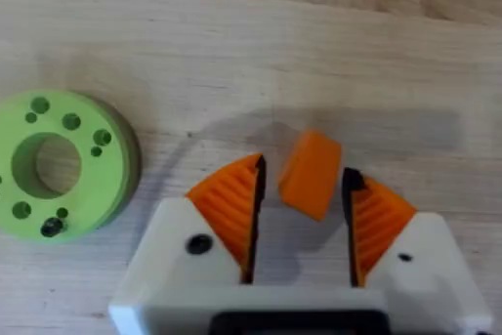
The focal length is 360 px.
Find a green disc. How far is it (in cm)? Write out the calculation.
Pixel: (43, 214)
Edge pixels: (61, 91), (61, 240)
Apparent span = 240 - 91 = 149 px
Physical span ≈ 8.5 cm
Depth = focal length · physical span / apparent span = 360 · 8.5 / 149 = 20.5 cm
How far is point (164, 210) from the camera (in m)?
0.16
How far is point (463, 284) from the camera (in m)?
0.12
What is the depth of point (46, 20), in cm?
22.0
